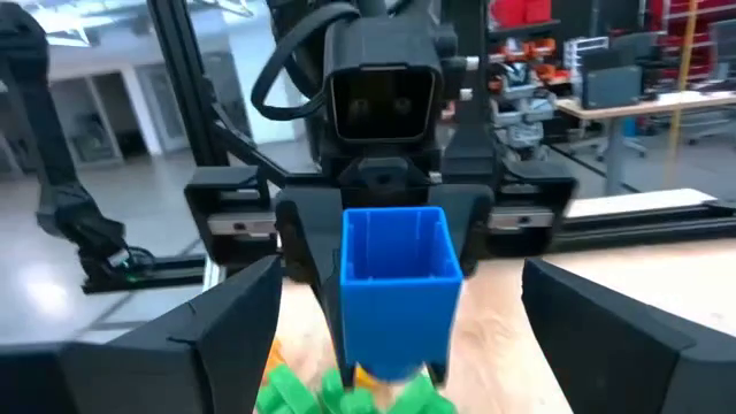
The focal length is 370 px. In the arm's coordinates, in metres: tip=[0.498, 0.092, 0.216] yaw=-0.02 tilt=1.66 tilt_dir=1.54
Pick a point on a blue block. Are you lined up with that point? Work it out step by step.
Blue block: pixel (399, 266)
Where the gripper would land if lowered vertically: (417, 357)
Offset right in the picture ≈ -0.001 m
Offset up in the picture ≈ 0.017 m
Picture right, in the arm's axes = (cos(yaw), sin(yaw)) = (cos(-0.02), sin(-0.02)) = (1.000, -0.020)
Picture up, in the arm's axes = (-sin(yaw), cos(yaw)) = (0.020, 1.000)
Move = offset right × picture right + offset up × picture up = -0.001 × (1.000, -0.020) + 0.017 × (0.020, 1.000) = (-0.001, 0.017) m
Goal = tip + move = (0.498, 0.092) + (-0.001, 0.017) = (0.497, 0.109) m
Distance to move = √((-0.001)² + 0.017²) = 0.017 m
Lined up (within 0.02 m)? 0.017 < 0.02, so yes
